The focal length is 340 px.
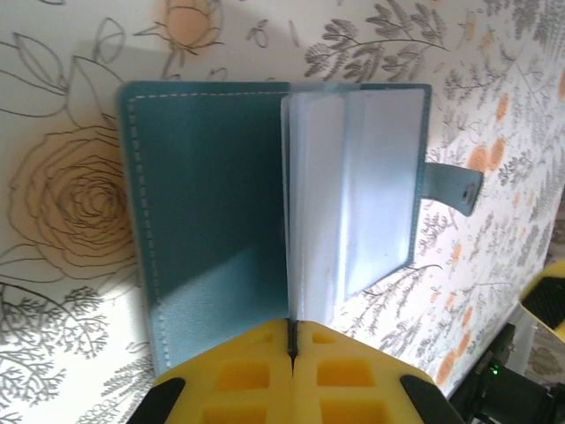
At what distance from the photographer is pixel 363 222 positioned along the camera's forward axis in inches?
6.29

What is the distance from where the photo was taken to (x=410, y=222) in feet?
0.634

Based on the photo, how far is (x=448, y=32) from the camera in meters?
0.186

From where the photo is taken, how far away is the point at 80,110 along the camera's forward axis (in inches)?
3.28

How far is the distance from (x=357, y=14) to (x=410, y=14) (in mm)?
41

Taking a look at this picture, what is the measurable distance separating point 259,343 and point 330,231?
0.226 ft

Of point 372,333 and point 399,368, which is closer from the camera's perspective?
point 399,368

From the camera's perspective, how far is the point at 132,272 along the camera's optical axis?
0.336 feet

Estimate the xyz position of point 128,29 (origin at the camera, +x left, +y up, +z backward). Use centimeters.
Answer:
(3.9, 4.6, -8.5)

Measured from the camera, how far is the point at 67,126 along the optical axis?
0.082 metres

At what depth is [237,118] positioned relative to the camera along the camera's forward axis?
107mm

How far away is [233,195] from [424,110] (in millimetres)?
114

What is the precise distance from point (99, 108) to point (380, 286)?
0.173 meters

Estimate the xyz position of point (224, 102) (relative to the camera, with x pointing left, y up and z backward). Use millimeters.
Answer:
(18, 33, -103)

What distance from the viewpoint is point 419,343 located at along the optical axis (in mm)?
273

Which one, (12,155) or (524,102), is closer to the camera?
(12,155)

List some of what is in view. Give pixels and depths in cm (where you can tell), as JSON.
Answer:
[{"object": "clear sleeve pages", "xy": [371, 185]}, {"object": "card holder", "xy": [212, 203], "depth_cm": 10.7}]
